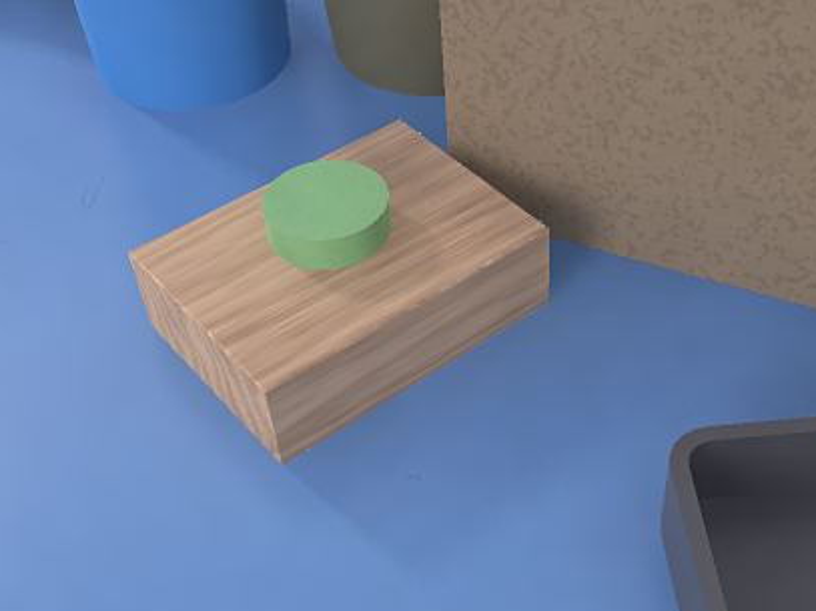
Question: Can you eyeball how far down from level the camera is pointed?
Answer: 44°

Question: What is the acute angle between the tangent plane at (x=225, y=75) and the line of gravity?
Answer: 2°

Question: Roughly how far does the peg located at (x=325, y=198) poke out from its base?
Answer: 0.4 inches

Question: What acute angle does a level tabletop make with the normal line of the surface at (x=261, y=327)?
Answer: 90°

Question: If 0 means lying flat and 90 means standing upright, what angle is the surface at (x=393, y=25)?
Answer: 86°

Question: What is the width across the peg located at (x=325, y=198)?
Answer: 1.3 inches

